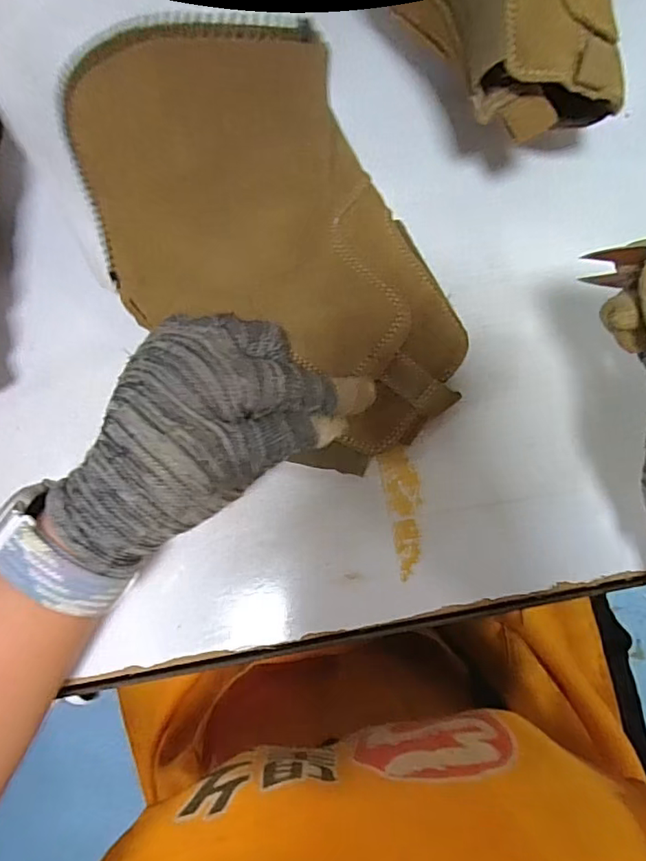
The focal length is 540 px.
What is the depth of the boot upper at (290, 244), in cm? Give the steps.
Edges: (140, 25), (362, 474)
Actual size: about 23.1 cm
Size in the image = sqrt((362 - 140)^2 + (474 - 25)^2) = 501 px
Distance from the camera = focal length * actual size / size in the image = 540 * 23.1 / 501 = 24.9 cm
